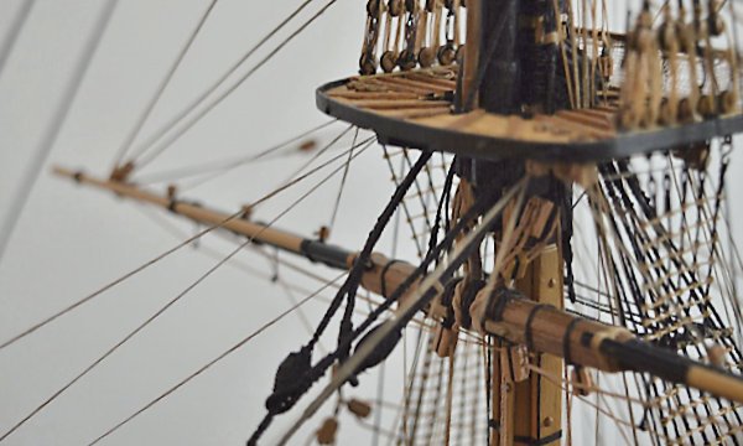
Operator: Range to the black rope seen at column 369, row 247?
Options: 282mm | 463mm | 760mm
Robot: 463mm
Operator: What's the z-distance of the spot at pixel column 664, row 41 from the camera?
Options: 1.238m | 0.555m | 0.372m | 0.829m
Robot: 0.372m
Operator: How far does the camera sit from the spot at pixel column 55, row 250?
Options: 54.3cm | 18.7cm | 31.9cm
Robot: 54.3cm
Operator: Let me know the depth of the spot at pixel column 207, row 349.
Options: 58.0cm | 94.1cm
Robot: 58.0cm
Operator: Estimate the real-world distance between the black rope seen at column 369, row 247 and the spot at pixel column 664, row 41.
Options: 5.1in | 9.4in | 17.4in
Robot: 5.1in
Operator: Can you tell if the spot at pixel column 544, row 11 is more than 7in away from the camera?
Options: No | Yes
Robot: Yes
